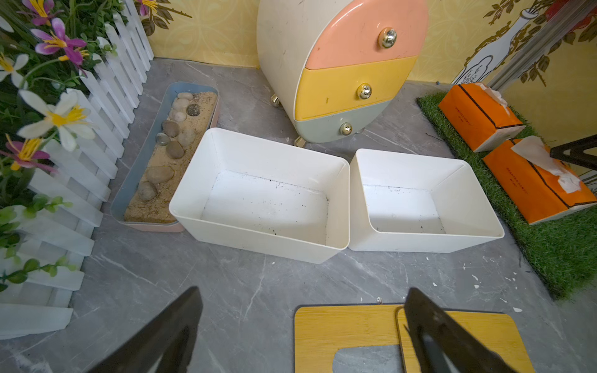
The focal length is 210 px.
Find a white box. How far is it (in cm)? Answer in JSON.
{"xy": [419, 204], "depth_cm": 41.5}
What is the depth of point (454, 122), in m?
0.535
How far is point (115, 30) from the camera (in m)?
0.348
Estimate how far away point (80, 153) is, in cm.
26.4
